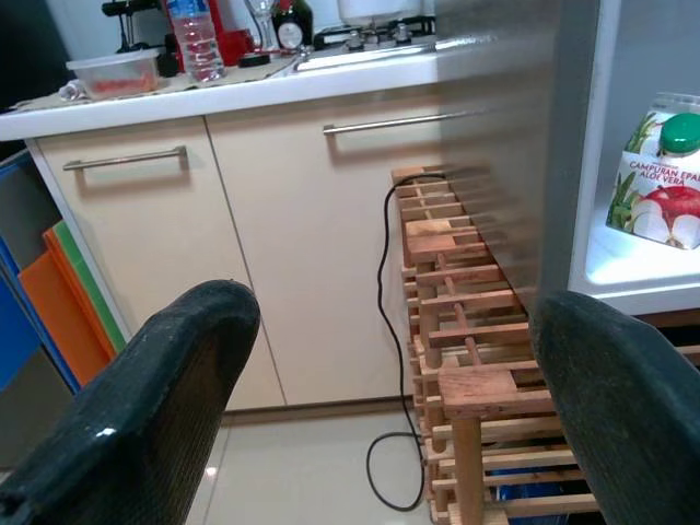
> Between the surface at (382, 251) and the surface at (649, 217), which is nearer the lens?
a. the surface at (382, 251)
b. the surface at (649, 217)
b.
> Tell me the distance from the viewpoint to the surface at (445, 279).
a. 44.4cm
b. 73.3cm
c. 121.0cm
a.
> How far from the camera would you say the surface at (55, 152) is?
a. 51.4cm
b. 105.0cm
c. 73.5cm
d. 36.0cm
c.
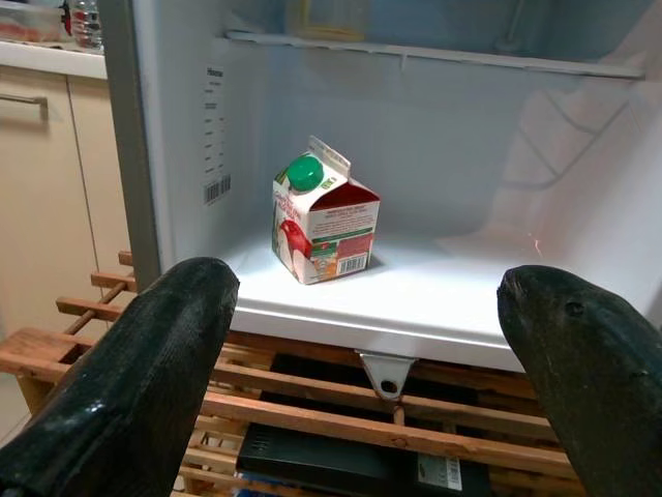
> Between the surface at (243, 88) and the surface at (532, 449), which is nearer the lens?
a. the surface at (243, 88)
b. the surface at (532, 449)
b.
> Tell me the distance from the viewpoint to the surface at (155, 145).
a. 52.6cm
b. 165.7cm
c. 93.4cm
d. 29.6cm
d.
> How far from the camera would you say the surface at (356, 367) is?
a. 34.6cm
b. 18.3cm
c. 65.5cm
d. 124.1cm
a.
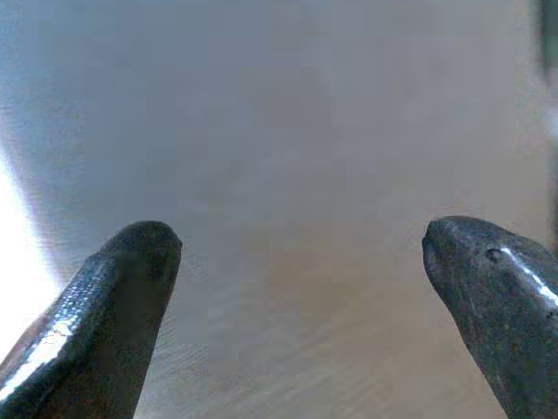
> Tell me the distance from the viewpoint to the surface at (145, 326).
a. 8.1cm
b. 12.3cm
a.
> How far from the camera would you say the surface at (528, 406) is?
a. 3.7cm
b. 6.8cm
b.
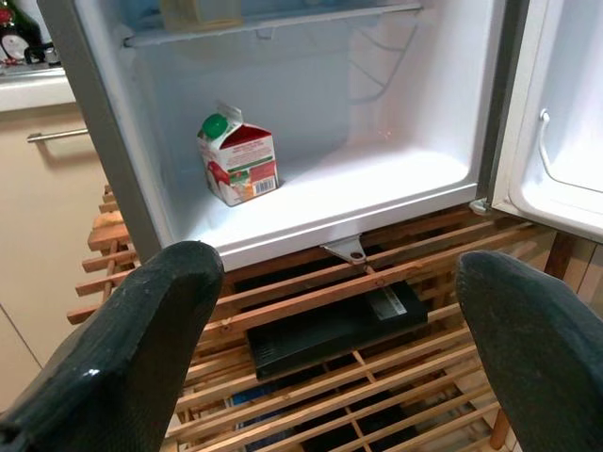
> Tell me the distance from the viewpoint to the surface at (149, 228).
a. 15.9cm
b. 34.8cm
b.
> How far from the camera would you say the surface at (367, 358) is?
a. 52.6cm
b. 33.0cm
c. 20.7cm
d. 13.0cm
a.
